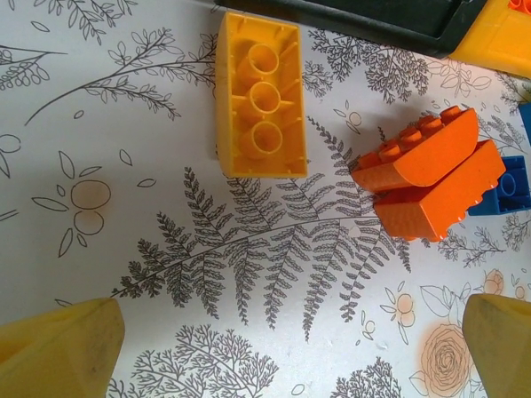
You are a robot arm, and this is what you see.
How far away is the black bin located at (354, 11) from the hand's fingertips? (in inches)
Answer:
About 4.8 inches.
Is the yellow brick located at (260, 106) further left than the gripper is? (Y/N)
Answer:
Y.
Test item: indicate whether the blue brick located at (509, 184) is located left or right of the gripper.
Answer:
Right.
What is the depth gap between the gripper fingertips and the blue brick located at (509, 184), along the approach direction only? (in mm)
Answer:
About 110 millimetres.
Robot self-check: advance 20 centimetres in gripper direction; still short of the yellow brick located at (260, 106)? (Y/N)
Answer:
N.
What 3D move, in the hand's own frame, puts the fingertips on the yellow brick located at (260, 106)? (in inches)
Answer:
0.5 inches left, 1.5 inches up, 2.8 inches forward.
